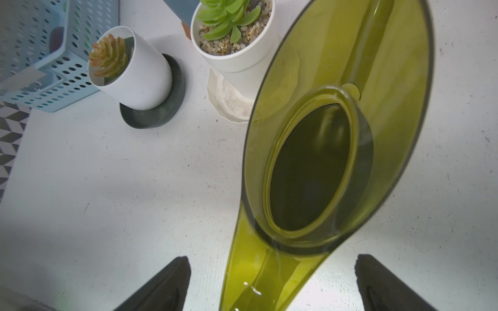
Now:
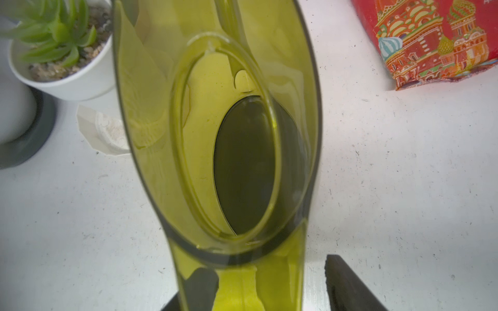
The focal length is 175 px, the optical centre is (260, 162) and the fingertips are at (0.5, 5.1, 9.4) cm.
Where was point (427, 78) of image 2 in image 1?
out of view
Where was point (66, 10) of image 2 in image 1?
out of view
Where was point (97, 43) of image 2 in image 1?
[254, 22]
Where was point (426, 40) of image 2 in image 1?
out of view
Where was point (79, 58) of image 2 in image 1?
[240, 37]
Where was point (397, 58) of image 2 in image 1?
out of view
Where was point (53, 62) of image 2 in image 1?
[219, 39]
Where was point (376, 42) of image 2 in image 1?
out of view
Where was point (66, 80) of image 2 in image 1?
[229, 56]
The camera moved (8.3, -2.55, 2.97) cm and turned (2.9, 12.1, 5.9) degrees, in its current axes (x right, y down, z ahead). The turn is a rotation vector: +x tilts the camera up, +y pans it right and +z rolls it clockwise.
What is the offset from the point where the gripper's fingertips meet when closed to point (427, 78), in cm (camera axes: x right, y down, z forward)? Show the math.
In image 1: out of view, so can't triangulate
Estimated depth ≈ 19.0 cm
Right of the camera ≈ 18.1 cm
Down from the camera ≈ -8.6 cm
Offset = (right, down, depth) - fingertips = (18.1, -8.6, 19.0) - (0.5, 5.1, 9.4) = (17.6, -13.7, 9.6) cm
Between the fingers? no
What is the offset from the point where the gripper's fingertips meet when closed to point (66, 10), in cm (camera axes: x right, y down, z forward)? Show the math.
In image 1: out of view, so can't triangulate
Estimated depth ≈ 13.4 cm
Right of the camera ≈ -14.9 cm
Down from the camera ≈ -10.8 cm
Offset = (right, down, depth) - fingertips = (-14.9, -10.8, 13.4) - (0.5, 5.1, 9.4) = (-15.4, -15.9, 4.0) cm
Between the fingers? no
